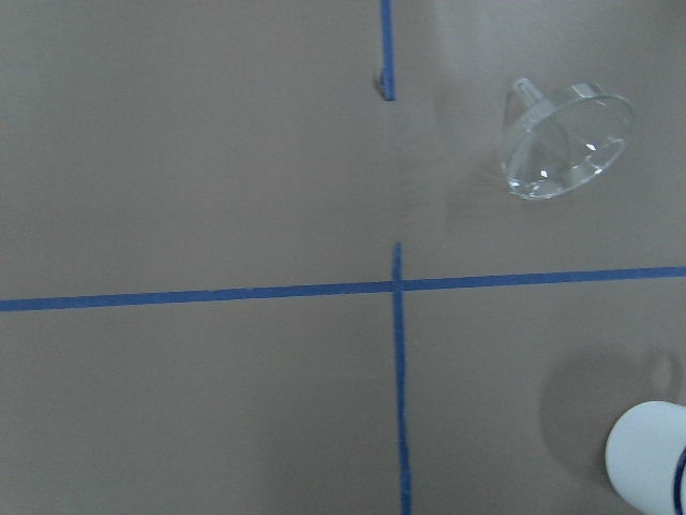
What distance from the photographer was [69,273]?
449mm

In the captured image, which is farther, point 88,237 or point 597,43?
point 597,43

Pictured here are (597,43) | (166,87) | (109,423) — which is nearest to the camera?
(109,423)

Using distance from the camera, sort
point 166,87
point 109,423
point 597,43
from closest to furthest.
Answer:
1. point 109,423
2. point 166,87
3. point 597,43

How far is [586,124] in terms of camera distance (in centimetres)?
49.6

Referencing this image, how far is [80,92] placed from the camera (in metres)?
0.465

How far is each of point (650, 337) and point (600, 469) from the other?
133 mm

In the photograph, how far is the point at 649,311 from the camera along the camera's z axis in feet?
1.573

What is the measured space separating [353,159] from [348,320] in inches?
6.02

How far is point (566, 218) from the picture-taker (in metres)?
0.483

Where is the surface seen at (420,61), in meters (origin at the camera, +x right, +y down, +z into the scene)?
(0.077, -0.195, 0.491)

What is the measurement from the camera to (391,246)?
0.469 metres

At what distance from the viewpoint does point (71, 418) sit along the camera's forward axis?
437 mm

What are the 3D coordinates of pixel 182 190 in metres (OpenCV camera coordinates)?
(-0.149, -0.064, 0.463)

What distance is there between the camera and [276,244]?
18.22 inches

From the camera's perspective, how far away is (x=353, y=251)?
1.529 feet

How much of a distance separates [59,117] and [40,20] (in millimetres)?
97

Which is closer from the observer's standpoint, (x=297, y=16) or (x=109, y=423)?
(x=109, y=423)

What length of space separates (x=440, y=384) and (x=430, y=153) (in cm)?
21.9

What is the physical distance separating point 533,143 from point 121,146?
394mm

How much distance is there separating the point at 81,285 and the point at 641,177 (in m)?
0.544

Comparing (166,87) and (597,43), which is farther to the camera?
(597,43)

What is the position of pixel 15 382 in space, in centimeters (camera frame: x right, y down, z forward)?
(-28.9, 10.8, 43.7)
